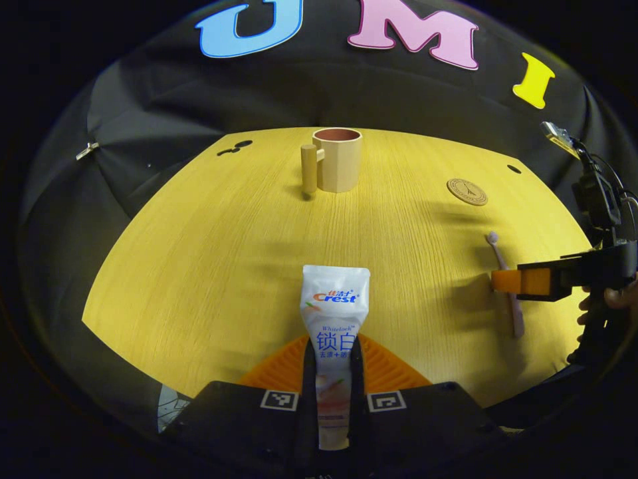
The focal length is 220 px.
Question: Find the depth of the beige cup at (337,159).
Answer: Around 11.7 inches.

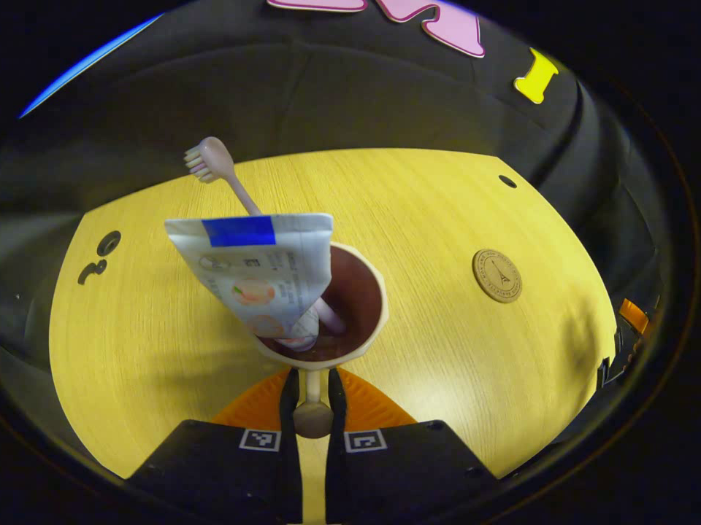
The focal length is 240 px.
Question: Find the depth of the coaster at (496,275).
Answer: Around 11.0 inches.

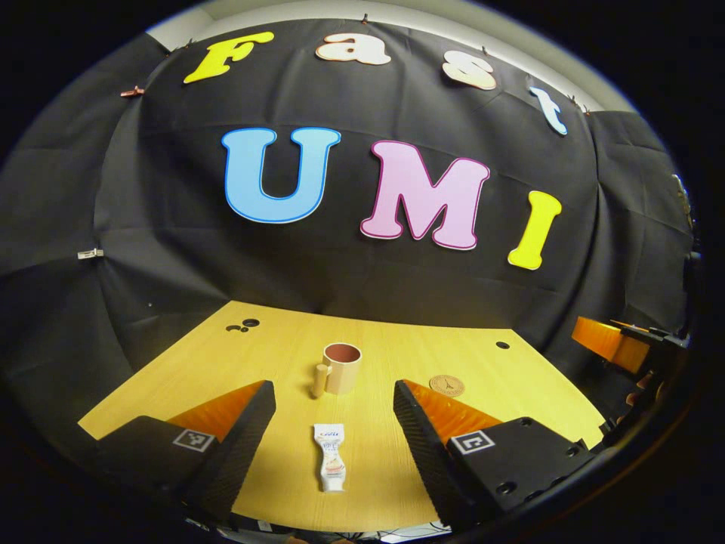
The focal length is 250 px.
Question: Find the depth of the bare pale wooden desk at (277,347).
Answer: Around 22.3 inches.

